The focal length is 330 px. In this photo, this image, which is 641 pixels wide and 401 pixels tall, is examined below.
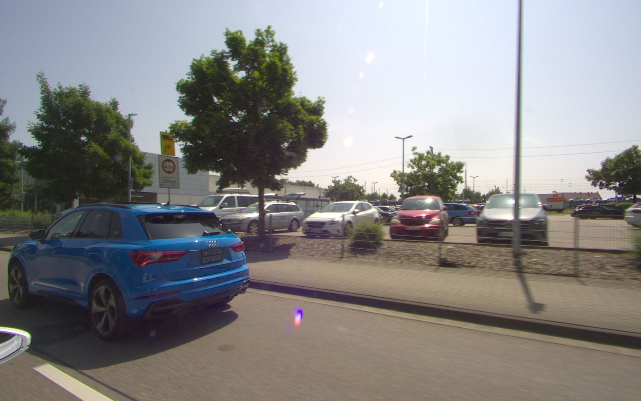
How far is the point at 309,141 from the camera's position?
36.6 feet

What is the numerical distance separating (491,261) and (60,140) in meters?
18.6

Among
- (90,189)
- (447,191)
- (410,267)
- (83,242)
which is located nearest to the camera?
(83,242)

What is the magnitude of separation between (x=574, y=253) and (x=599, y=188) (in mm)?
40269

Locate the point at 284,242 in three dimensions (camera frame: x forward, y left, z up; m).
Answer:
(11.01, 1.21, -1.15)

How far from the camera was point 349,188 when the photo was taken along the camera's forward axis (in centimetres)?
5008

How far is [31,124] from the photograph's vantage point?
1701 cm

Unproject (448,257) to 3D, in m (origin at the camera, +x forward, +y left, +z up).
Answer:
(7.98, -3.10, -1.20)

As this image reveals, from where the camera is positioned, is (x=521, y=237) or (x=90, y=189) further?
(x=90, y=189)

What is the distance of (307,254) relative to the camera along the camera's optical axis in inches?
377

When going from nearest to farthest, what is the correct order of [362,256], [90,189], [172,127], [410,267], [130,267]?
[130,267], [410,267], [362,256], [172,127], [90,189]

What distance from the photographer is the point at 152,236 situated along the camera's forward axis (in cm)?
351

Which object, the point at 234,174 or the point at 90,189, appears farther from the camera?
the point at 90,189

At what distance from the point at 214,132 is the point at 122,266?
794 centimetres

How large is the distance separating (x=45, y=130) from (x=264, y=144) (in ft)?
44.9

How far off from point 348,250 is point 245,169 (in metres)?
4.17

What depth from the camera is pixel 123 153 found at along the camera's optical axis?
20.2m

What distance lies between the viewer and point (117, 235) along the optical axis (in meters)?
4.80

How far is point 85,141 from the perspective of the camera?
18338 mm

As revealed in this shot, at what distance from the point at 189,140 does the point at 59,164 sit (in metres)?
9.60

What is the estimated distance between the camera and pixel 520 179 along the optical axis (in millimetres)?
7729

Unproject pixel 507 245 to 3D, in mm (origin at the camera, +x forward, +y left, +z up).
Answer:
(9813, -5580, -1127)
